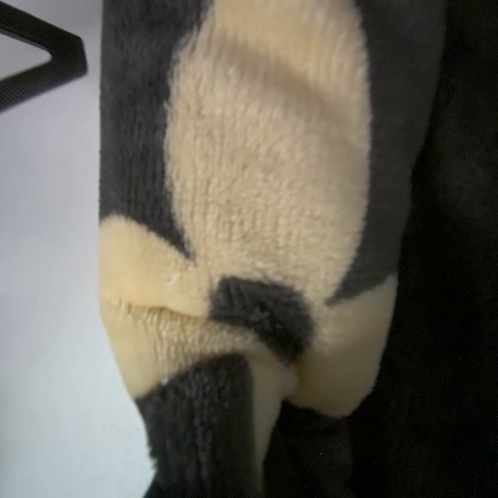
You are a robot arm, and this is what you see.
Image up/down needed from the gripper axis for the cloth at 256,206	up
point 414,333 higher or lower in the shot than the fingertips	higher
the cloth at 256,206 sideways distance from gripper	right: 0.3 inches
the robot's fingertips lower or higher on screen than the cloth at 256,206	lower
